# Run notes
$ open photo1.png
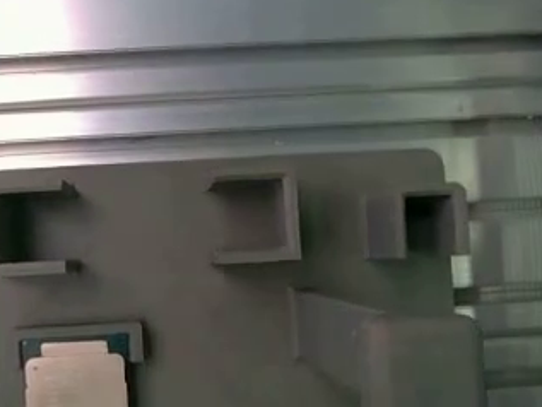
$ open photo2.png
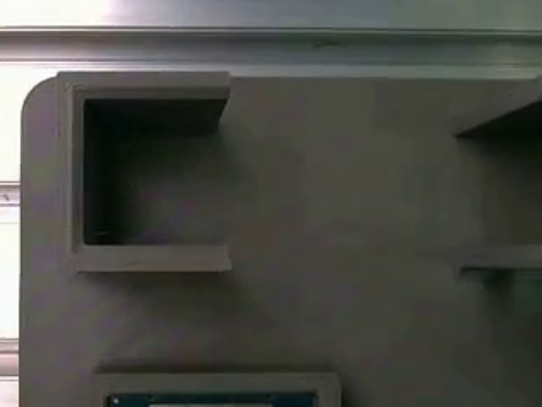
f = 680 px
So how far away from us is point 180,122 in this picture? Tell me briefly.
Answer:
Close to 15.3 centimetres.
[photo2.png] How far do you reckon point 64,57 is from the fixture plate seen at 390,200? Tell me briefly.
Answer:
My estimate is 9.2 centimetres.
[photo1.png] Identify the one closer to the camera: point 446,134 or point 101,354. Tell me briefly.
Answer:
Point 101,354 is in front.
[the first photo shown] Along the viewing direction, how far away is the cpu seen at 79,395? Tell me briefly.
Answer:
I'd estimate 27.9 centimetres.
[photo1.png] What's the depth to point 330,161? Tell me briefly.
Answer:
32.2 centimetres from the camera.
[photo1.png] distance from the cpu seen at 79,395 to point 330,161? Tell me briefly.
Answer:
I get 15.4 centimetres.
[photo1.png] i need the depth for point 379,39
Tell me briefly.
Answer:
I'd estimate 33.5 centimetres.
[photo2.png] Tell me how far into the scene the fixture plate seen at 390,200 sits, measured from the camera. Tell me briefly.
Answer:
Roughly 17.6 centimetres.
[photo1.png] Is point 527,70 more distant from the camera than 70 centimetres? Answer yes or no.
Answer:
No.
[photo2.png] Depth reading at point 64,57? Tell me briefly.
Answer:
The camera is 17.4 centimetres from point 64,57.
